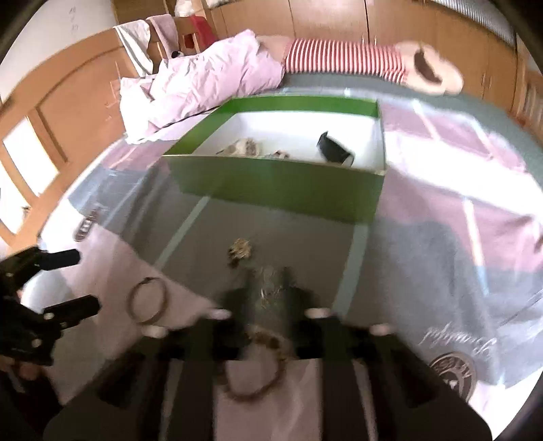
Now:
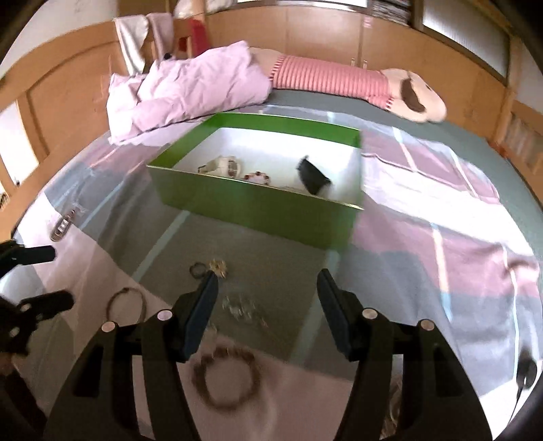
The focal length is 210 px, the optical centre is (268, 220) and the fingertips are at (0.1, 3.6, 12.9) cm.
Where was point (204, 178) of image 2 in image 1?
[224, 160]
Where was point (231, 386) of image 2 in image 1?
[253, 375]
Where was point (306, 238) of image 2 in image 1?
[333, 213]
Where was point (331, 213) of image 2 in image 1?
[357, 183]
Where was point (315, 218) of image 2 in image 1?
[340, 191]
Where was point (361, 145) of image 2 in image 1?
[382, 117]
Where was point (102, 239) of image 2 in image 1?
[124, 233]
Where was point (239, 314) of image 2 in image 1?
[263, 297]
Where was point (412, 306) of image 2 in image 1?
[447, 280]
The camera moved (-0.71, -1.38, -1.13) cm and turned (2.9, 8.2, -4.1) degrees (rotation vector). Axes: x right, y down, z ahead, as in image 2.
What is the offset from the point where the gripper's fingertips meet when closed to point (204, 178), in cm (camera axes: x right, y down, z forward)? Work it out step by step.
In image 1: (224, 160)
Lens distortion: too large to triangulate
Estimated depth ≈ 22.0 cm
Right of the camera ≈ -7.0 cm
Down from the camera ≈ -4.6 cm
Offset = (right, down, depth) - fingertips = (-7.0, -4.6, 22.0) - (0.1, 3.6, 12.9) = (-7.1, -8.2, 9.1) cm
Between the fingers? no
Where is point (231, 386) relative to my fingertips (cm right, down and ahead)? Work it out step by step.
In image 1: (253, 375)
Lens distortion: too large to triangulate
Estimated depth ≈ 13.8 cm
Right of the camera ≈ -3.3 cm
Down from the camera ≈ 14.5 cm
Offset = (right, down, depth) - fingertips = (-3.3, 14.5, 13.8) - (0.1, 3.6, 12.9) = (-3.4, 10.9, 0.9) cm
Between the fingers? no
